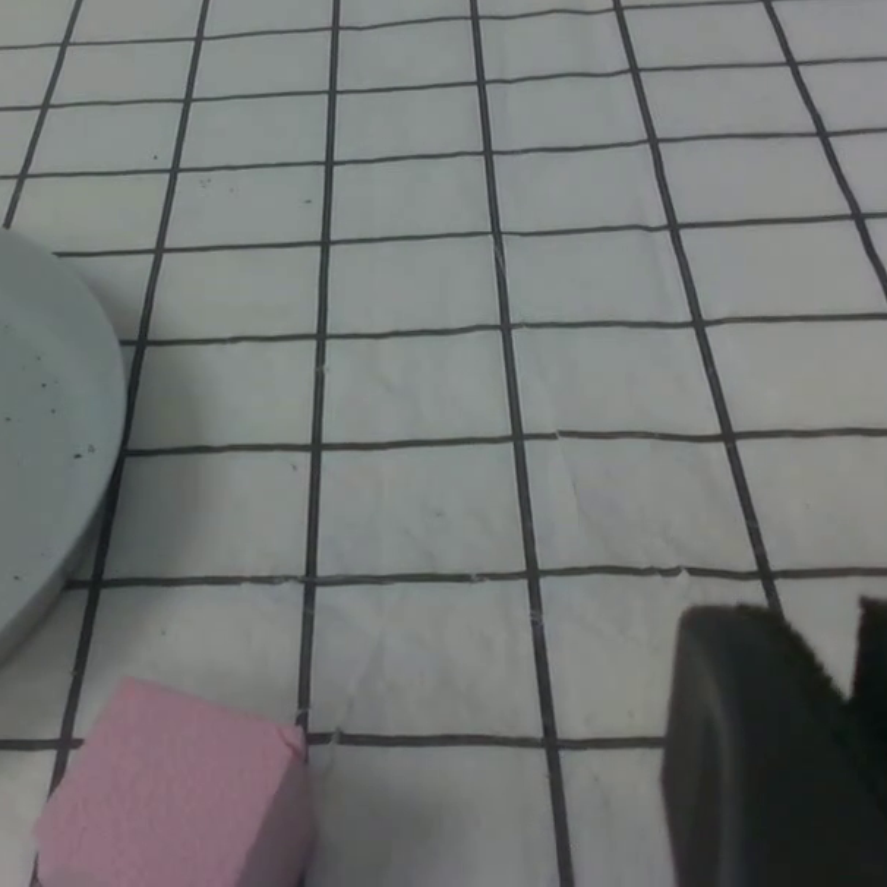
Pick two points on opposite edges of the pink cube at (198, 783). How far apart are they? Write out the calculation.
True size ≈ 4.3 cm
Edges: (59, 783), (312, 783)
Size in pixels = 312 − 59 = 253 px
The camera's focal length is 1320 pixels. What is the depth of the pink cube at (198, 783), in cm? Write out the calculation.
Distance from the camera = focal length × true size ÷ size in pixels = 1320 × 4.3 ÷ 253 = 22.4 cm
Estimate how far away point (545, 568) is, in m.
0.283
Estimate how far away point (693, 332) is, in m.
0.331
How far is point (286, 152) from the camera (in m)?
0.406
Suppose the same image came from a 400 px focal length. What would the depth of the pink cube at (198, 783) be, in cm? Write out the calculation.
Distance from the camera = focal length × true size ÷ size in pixels = 400 × 4.3 ÷ 253 = 6.8 cm
